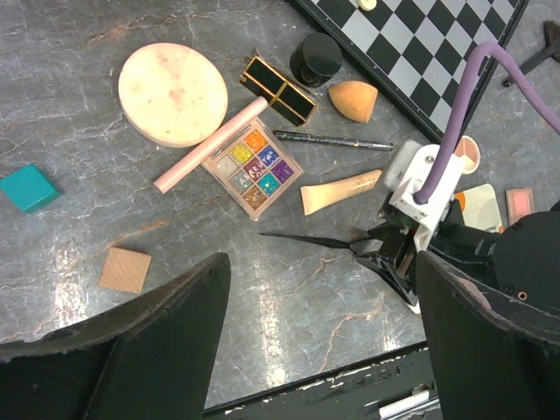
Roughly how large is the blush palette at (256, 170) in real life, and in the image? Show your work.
Physical span ≈ 6.9 cm
Edges: (229, 140), (279, 195)
Apparent span = √((279 − 229)² + (195 − 140)²) = 74 px
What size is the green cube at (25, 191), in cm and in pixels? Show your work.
Physical span ≈ 2.6 cm
Edges: (14, 202), (43, 175)
Apparent span = √((43 − 14)² + (202 − 175)²) = 40 px
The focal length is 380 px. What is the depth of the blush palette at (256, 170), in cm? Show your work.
Distance from the camera = focal length × physical span ÷ apparent span = 380 × 6.9 ÷ 74 = 35.4 cm
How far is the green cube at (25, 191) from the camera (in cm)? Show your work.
Distance from the camera = focal length × physical span ÷ apparent span = 380 × 2.6 ÷ 40 = 24.7 cm
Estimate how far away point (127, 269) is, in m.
0.282
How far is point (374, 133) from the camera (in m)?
0.431
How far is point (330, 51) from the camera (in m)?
0.374
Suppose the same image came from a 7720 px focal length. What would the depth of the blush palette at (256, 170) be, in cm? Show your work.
Distance from the camera = focal length × physical span ÷ apparent span = 7720 × 6.9 ÷ 74 = 719.8 cm
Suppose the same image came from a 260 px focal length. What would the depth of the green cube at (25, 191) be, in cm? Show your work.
Distance from the camera = focal length × physical span ÷ apparent span = 260 × 2.6 ÷ 40 = 16.9 cm
